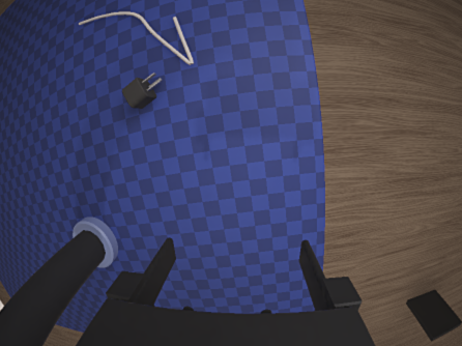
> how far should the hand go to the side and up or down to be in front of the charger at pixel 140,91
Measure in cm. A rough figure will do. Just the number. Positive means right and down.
(-11, -14)
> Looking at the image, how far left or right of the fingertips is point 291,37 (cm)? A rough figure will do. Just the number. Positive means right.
6
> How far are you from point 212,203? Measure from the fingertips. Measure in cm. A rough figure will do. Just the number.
13
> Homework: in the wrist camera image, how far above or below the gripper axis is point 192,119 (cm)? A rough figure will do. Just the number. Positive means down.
-10
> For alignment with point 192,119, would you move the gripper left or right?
left
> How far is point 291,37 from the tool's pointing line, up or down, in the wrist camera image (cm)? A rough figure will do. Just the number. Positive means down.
-21
